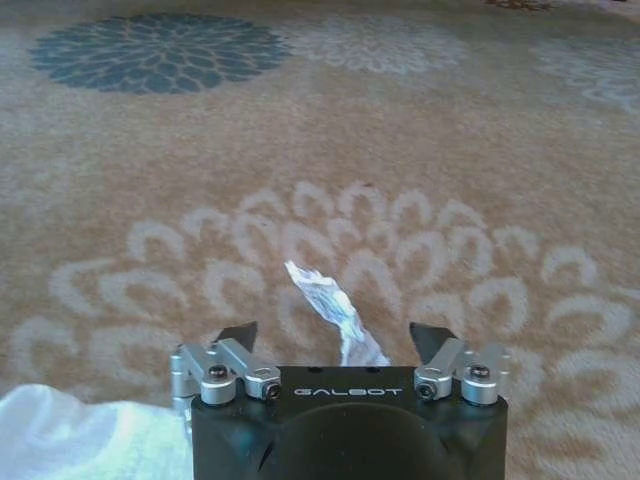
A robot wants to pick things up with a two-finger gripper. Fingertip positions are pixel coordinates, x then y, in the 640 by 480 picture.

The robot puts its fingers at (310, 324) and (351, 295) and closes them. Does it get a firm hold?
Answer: Yes

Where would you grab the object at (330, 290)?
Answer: [[303, 321], [345, 289]]

